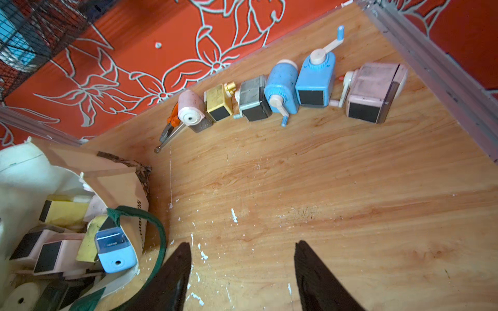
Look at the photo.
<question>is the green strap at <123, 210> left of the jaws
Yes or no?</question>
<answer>Yes</answer>
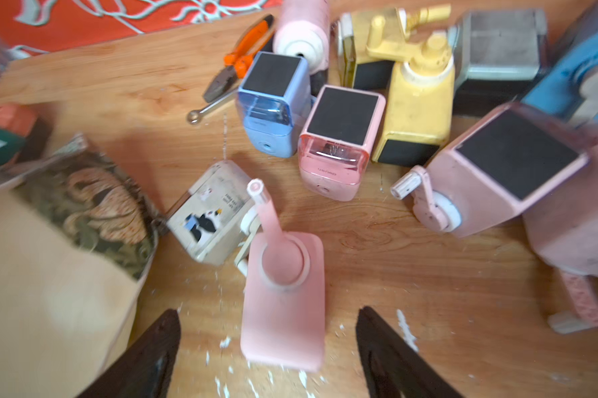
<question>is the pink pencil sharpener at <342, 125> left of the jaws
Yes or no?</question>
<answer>No</answer>
